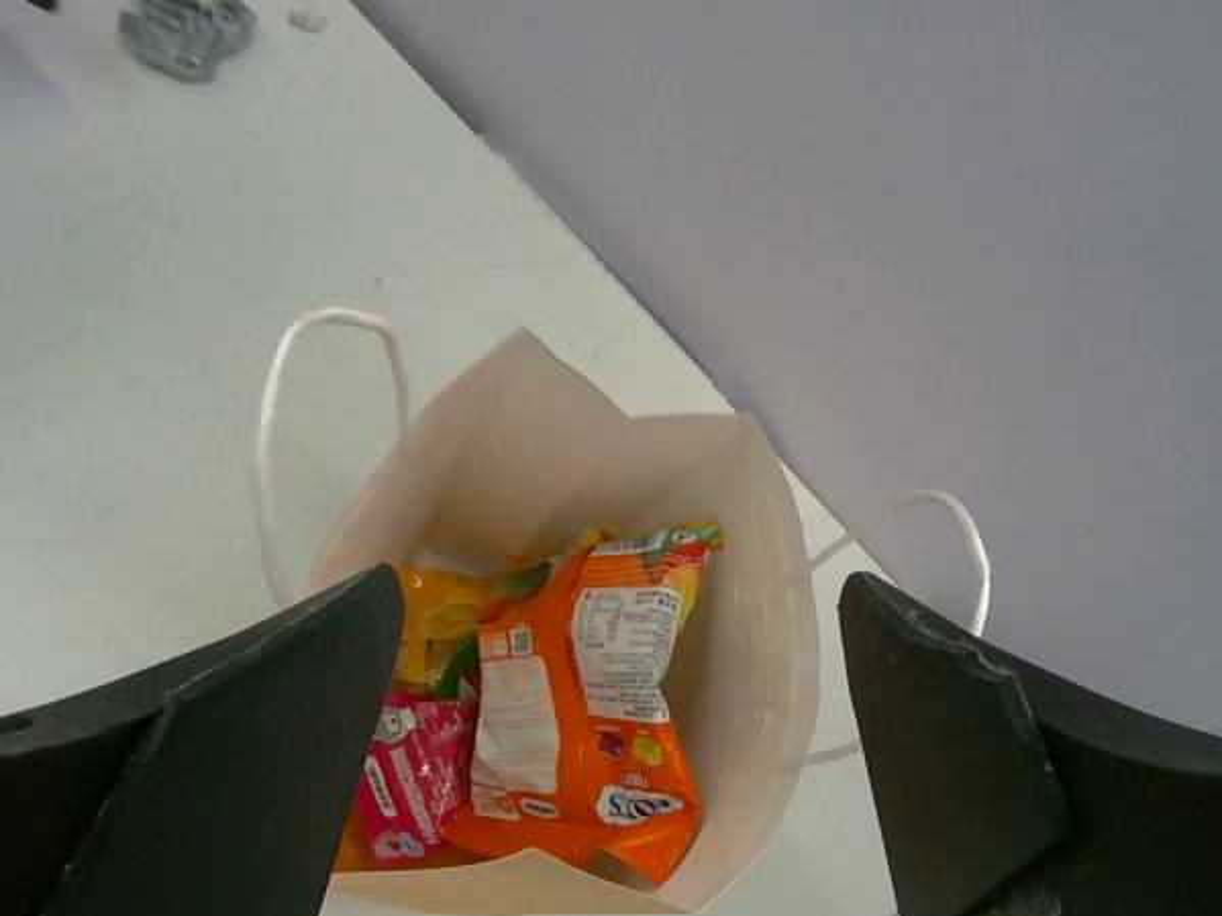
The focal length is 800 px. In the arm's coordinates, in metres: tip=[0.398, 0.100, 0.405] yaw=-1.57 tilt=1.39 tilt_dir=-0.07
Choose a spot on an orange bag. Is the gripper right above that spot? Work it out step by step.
Orange bag: pixel (582, 774)
Spot straight below the gripper: (419, 790)
Error right in the image ≈ 0.062 m
Error up in the image ≈ 0.004 m
Image right, in the arm's axes = (cos(yaw), sin(yaw)) = (cos(-1.57), sin(-1.57)) = (0.001, -1.000)
Image up, in the arm's axes = (-sin(yaw), cos(yaw)) = (1.000, 0.001)
Move = error right · image right + error up · image up = 0.062 · (0.001, -1.000) + 0.004 · (1.000, 0.001) = (0.004, -0.062) m
Target = tip + move = (0.398, 0.100) + (0.004, -0.062) = (0.402, 0.038) m
Distance to move = √(0.004² + (-0.062)²) = 0.062 m
Lined up (within 0.02 m)? 0.062 ≥ 0.02, so no
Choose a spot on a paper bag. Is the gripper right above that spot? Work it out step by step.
Paper bag: pixel (519, 458)
Spot straight below the gripper: (419, 790)
Error right in the image ≈ 0.016 m
Error up in the image ≈ 0.140 m
Image right, in the arm's axes = (cos(yaw), sin(yaw)) = (cos(-1.57), sin(-1.57)) = (0.001, -1.000)
Image up, in the arm's axes = (-sin(yaw), cos(yaw)) = (1.000, 0.001)
Move = error right · image right + error up · image up = 0.016 · (0.001, -1.000) + 0.140 · (1.000, 0.001) = (0.140, -0.016) m
Target = tip + move = (0.398, 0.100) + (0.140, -0.016) = (0.538, 0.084) m
Distance to move = √(0.140² + (-0.016)²) = 0.141 m
Lined up (within 0.02 m)? 0.141 ≥ 0.02, so no
